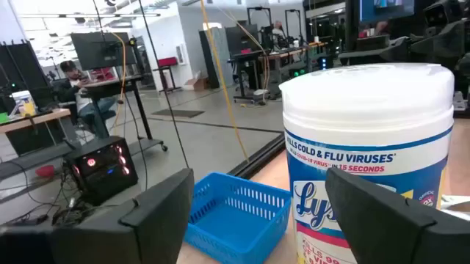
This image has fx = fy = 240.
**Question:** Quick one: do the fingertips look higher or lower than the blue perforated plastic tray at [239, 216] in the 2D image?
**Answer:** higher

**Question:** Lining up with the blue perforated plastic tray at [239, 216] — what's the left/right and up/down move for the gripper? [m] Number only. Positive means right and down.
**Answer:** [-0.008, +0.188]

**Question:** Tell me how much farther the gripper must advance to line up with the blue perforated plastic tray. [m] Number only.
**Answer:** 0.203

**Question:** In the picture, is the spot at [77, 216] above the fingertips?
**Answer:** no

